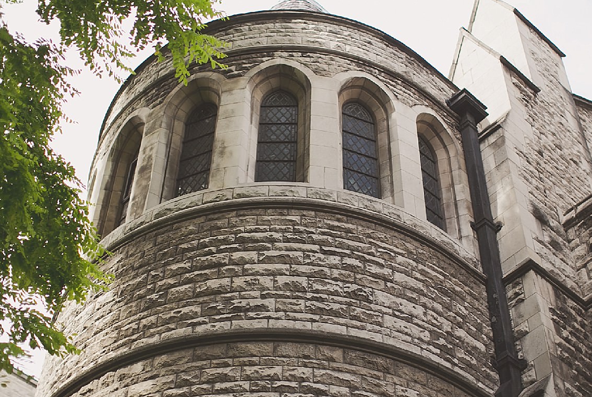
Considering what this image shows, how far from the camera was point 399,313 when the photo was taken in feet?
24.4

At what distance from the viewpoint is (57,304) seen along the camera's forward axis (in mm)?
6447

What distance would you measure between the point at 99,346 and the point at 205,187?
211cm

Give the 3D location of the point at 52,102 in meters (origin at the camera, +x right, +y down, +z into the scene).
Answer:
(-2.04, -0.80, 6.56)

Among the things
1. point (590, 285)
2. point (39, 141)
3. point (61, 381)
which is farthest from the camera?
point (590, 285)

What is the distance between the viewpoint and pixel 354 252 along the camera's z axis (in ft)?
25.5

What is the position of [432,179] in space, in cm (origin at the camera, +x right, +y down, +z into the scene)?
(173, -24, 989)

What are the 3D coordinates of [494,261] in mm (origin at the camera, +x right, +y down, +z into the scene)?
(2250, 713, 8840)

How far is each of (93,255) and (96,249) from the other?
6 cm

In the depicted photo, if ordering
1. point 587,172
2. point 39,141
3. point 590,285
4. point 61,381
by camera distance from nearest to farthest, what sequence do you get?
point 39,141 → point 61,381 → point 590,285 → point 587,172

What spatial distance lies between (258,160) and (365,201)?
1.41 m

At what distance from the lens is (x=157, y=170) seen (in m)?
9.13

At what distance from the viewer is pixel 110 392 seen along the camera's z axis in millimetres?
6997

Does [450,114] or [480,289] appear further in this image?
[450,114]

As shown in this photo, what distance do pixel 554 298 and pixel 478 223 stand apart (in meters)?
1.29

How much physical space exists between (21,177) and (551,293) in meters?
5.77

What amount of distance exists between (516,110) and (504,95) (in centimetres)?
32

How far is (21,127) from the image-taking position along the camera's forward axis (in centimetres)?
614

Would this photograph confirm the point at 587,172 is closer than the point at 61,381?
No

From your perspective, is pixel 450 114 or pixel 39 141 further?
pixel 450 114

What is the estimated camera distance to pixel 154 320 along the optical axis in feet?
24.1

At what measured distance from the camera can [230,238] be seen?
7.78m

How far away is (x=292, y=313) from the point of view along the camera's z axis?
7092mm
